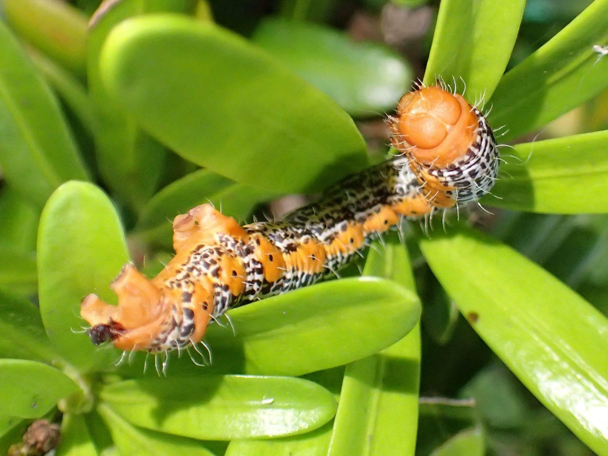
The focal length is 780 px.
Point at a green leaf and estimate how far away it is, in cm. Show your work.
Location: (229, 104)
Endpoints: (107, 42), (357, 169)
Size in pixels = √((357 - 107)² + (169 - 42)²) = 280 px
Actual size ≈ 1.9 cm
Depth = focal length × actual size / size in pixels = 780 × 1.9 / 280 = 5.3 cm
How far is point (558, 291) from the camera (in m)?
0.063
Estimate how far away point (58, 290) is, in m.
0.059
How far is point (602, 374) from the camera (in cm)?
5.9
